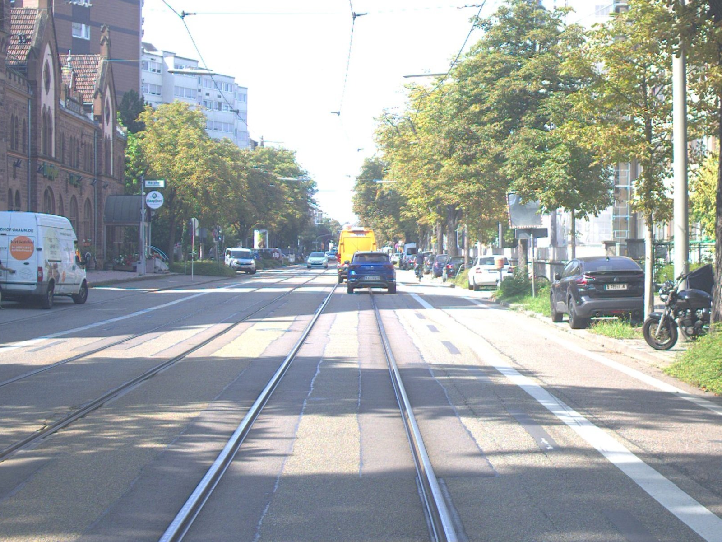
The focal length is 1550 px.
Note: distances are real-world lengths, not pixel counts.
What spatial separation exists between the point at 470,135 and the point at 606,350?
86.0 feet

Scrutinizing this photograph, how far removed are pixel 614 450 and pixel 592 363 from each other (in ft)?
32.2

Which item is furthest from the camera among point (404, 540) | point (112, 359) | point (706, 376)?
point (112, 359)

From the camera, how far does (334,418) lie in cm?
1372

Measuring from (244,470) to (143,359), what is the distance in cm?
1054

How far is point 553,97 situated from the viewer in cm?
4953

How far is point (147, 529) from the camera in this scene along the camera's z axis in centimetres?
832

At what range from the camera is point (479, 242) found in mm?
78662

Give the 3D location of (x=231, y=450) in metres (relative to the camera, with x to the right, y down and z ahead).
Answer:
(-0.98, 1.35, 11.77)

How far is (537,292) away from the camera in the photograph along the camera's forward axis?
47270mm

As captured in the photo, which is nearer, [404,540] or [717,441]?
[404,540]

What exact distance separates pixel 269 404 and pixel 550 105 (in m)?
35.6

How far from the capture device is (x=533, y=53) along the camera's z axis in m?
50.5

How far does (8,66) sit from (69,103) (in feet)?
36.9

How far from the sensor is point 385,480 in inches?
398

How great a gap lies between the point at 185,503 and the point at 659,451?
4.32m

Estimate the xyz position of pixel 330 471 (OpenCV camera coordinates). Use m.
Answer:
(-0.21, 1.36, 10.55)

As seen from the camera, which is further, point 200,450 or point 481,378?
point 481,378

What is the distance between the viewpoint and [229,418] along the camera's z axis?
13.7 metres

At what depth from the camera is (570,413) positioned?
14.3 meters

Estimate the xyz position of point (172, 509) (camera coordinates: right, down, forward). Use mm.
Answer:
(-1091, 1368, 8967)

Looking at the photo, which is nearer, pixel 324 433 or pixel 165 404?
pixel 324 433

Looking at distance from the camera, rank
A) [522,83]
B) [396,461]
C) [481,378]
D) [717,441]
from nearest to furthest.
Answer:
[396,461] → [717,441] → [481,378] → [522,83]
